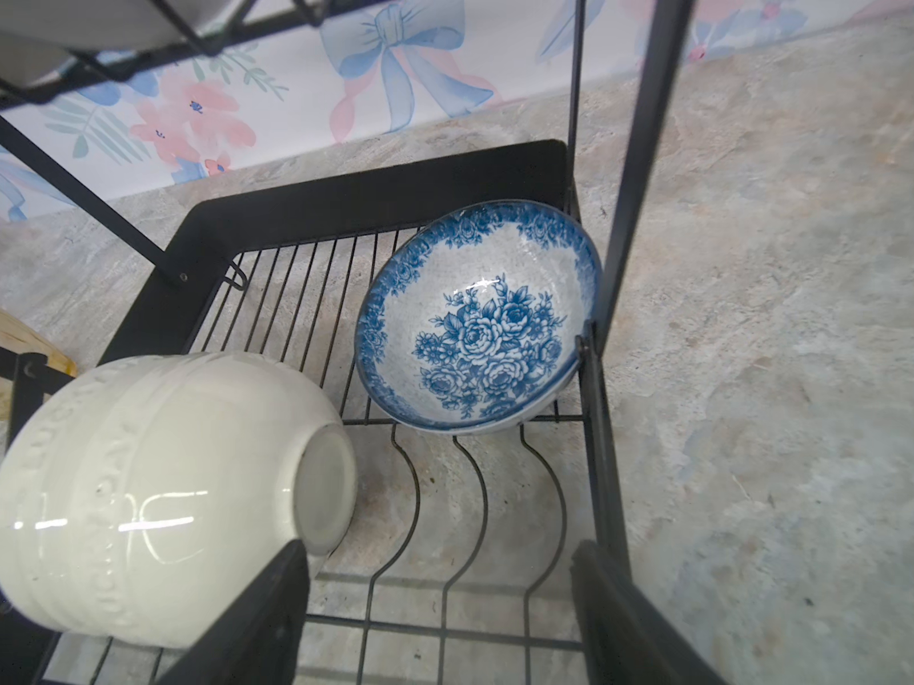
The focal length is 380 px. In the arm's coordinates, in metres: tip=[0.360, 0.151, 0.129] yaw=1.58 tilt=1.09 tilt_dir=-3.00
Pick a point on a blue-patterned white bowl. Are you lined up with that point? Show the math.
Blue-patterned white bowl: pixel (476, 310)
Spot straight below the gripper: (497, 591)
Offset right in the image ≈ 0.005 m (as if seen from straight overhead; perspective puts the point's pixel left of the landing spot)
Offset up in the image ≈ 0.129 m
Image right, in the arm's axes = (cos(yaw), sin(yaw)) = (cos(1.58), sin(1.58)) = (-0.009, 1.000)
Image up, in the arm's axes = (-sin(yaw), cos(yaw)) = (-1.000, -0.009)
Move = offset right × image right + offset up × image up = 0.005 × (-0.009, 1.000) + 0.129 × (-1.000, -0.009) = (-0.129, 0.004) m
Goal = tip + move = (0.360, 0.151) + (-0.129, 0.004) = (0.231, 0.155) m
Length of the move = √((-0.129)² + 0.004²) = 0.129 m
Lined up (within 0.02 m)? 0.129 ≥ 0.02, so no
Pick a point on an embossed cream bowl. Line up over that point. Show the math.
Embossed cream bowl: pixel (182, 462)
Spot straight below the gripper: (497, 591)
Offset right in the image ≈ -0.086 m
Offset up in the image ≈ 0.030 m
Image right, in the arm's axes = (cos(yaw), sin(yaw)) = (cos(1.58), sin(1.58)) = (-0.009, 1.000)
Image up, in the arm's axes = (-sin(yaw), cos(yaw)) = (-1.000, -0.009)
Move = offset right × image right + offset up × image up = -0.086 × (-0.009, 1.000) + 0.030 × (-1.000, -0.009) = (-0.029, -0.086) m
Goal = tip + move = (0.360, 0.151) + (-0.029, -0.086) = (0.331, 0.065) m
Length of the move = √((-0.029)² + (-0.086)²) = 0.091 m
Lined up before moving (within 0.02 m)? 0.091 ≥ 0.02, so no
